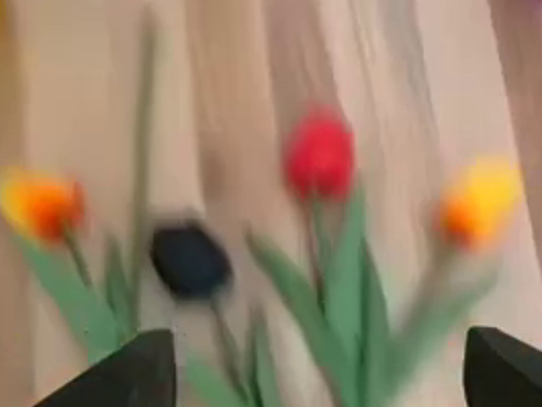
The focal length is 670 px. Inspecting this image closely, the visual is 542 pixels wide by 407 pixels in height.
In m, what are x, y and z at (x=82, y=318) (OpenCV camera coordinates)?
(-0.087, 0.053, 0.302)

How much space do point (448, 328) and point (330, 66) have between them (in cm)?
15.4

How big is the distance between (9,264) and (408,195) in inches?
8.19

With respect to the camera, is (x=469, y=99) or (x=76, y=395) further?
(x=469, y=99)

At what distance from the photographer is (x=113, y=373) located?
83 mm

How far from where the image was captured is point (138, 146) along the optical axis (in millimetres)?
347

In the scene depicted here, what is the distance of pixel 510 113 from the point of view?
1.223 ft

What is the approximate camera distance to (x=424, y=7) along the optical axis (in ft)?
1.263

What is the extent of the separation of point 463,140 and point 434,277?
7.9 centimetres

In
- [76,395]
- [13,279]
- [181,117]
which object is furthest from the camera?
[181,117]

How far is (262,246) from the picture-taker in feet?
1.111

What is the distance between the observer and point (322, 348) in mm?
325

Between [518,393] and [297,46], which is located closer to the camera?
[518,393]

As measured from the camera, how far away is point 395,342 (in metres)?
0.331

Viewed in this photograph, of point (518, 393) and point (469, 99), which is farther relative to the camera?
point (469, 99)

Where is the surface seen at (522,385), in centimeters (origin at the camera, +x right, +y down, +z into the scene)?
(3.3, 2.4, 8.4)

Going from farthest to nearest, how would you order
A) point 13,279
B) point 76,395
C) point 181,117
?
point 181,117 > point 13,279 > point 76,395

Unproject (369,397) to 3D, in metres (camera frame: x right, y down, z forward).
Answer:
(0.048, 0.096, 0.320)

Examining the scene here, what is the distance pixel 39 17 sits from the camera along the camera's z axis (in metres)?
0.360

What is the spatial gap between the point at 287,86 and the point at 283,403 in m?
0.167

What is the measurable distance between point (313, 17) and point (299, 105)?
53mm

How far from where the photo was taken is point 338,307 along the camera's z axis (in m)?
0.323

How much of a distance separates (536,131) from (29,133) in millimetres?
274
